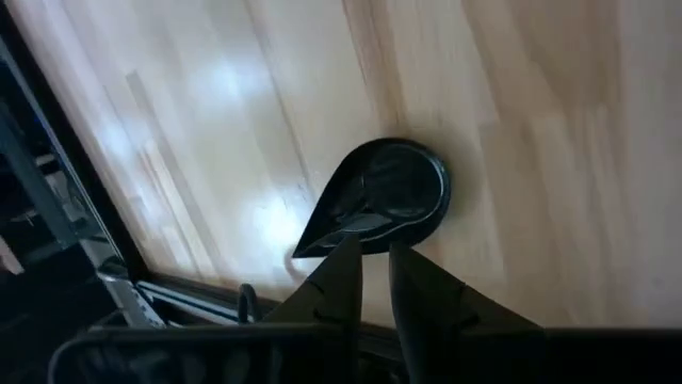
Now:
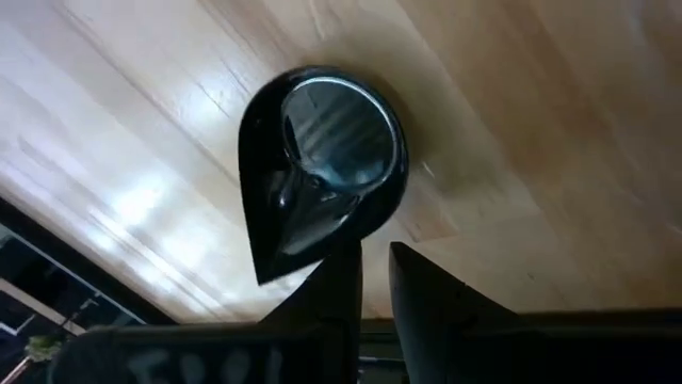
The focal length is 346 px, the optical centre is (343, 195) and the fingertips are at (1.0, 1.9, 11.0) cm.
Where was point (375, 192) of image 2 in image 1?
[410, 226]
